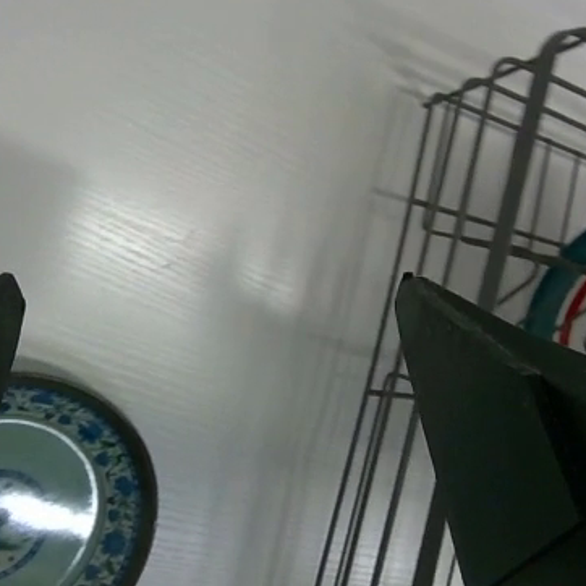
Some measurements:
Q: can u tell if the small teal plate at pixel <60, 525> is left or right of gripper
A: left
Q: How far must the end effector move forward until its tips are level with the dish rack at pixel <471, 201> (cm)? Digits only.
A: 18.0
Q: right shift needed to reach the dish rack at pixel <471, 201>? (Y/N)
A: Y
